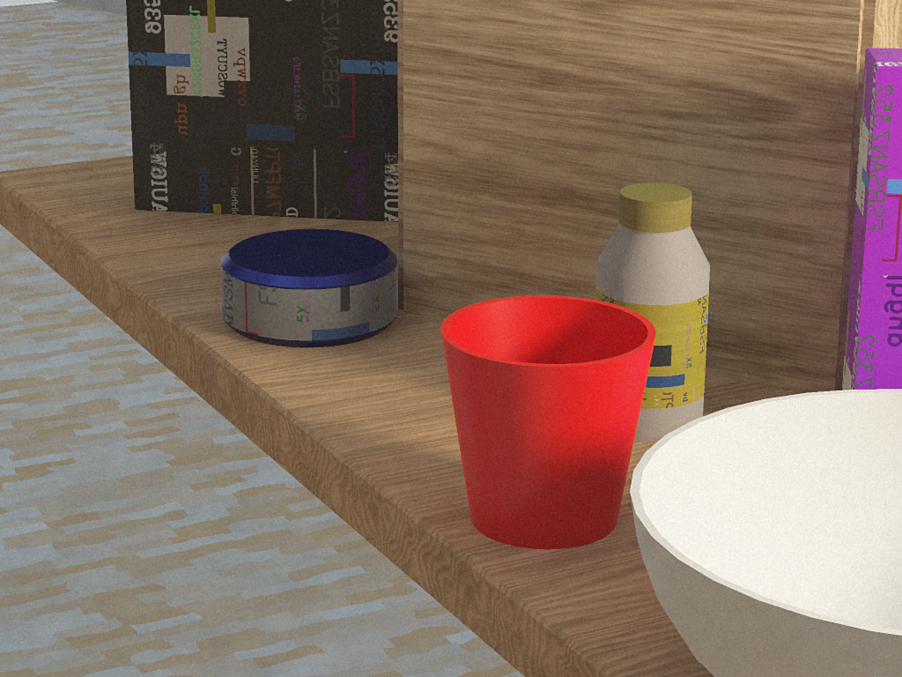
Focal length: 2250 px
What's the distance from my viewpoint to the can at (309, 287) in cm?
Roughly 104.5 cm.
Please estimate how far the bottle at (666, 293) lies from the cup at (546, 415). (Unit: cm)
Roughly 13.0 cm.
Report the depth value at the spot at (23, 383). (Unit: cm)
Roughly 303.3 cm.
